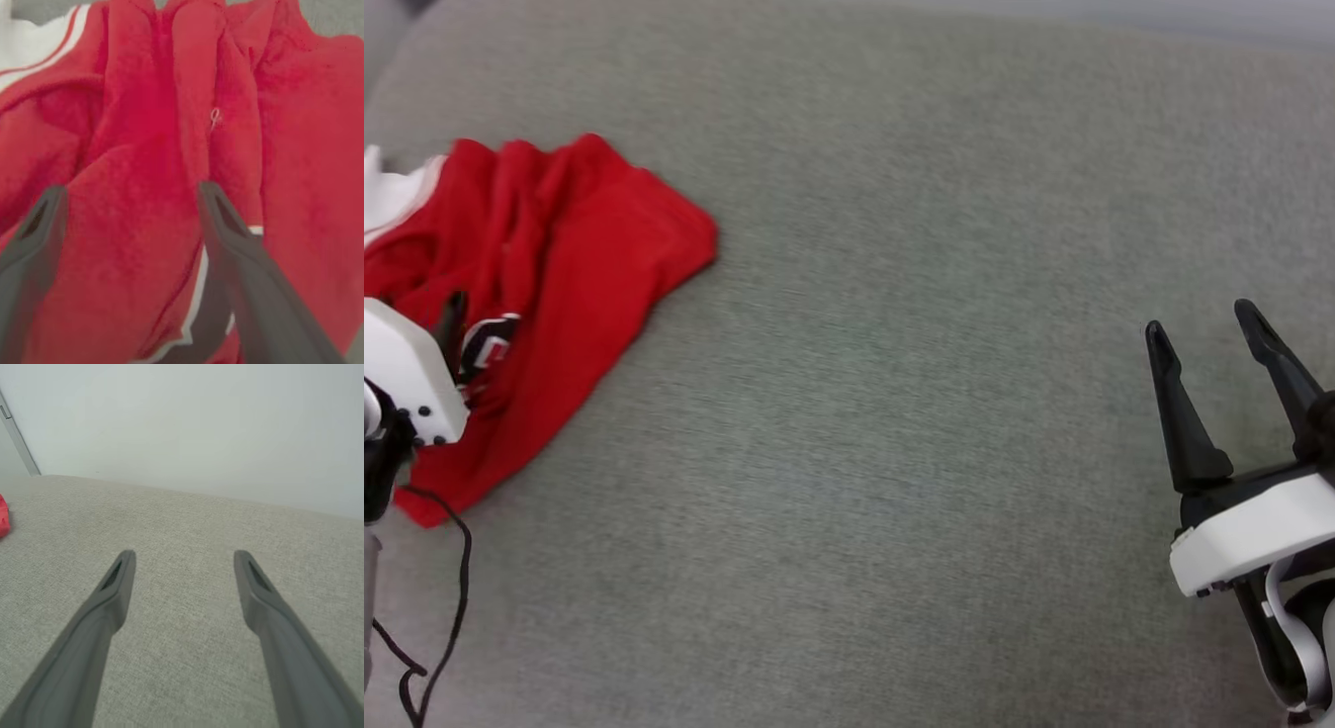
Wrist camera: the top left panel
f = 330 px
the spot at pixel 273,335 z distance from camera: 6.3 centimeters
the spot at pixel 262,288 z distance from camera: 7.2 centimeters
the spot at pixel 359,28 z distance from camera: 22.6 centimeters
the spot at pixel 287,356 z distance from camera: 6.0 centimeters
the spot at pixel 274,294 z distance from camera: 7.1 centimeters
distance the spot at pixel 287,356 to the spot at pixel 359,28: 23.6 centimeters
